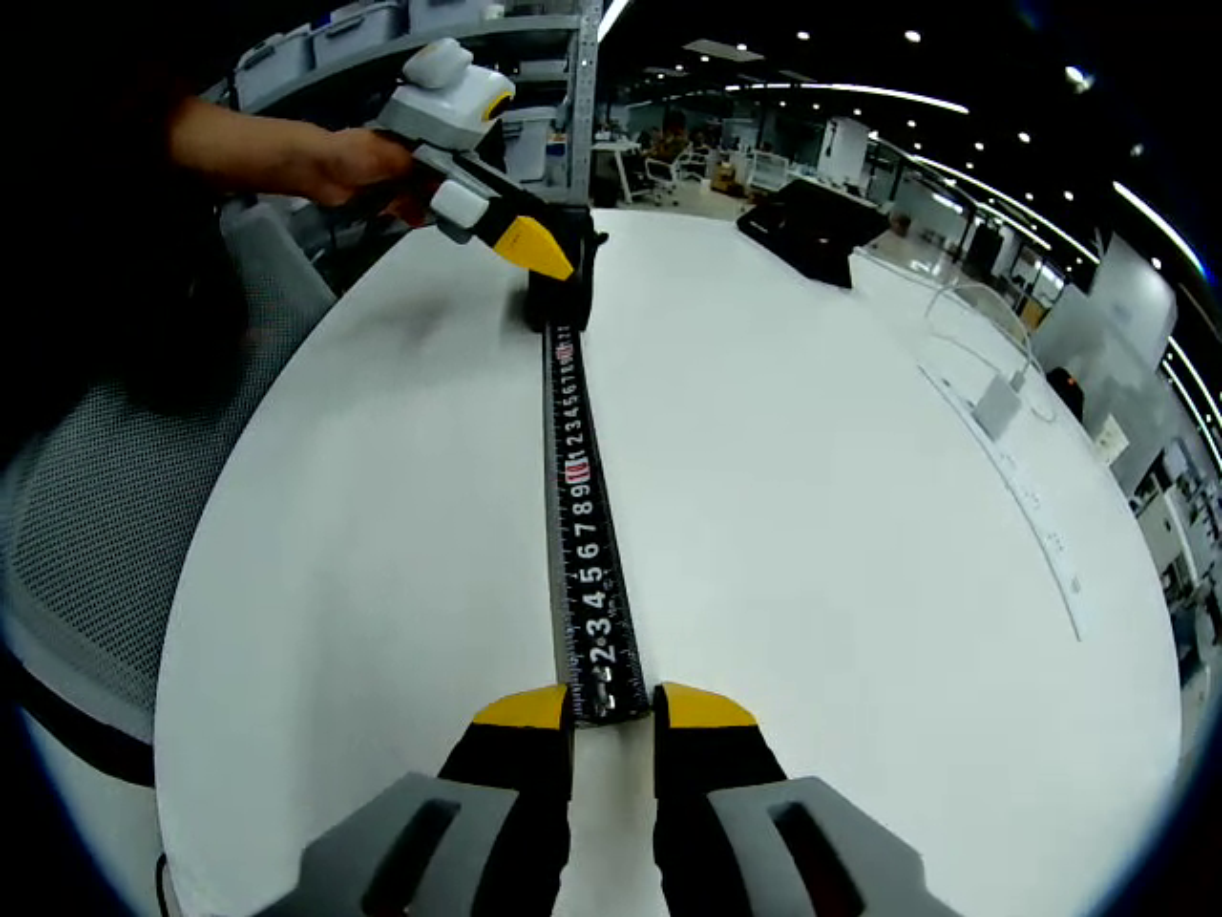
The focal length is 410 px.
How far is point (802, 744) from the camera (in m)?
0.115
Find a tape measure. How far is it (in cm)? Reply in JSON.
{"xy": [608, 692], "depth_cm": 11.0}
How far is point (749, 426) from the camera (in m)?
0.219
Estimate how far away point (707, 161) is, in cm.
377.7
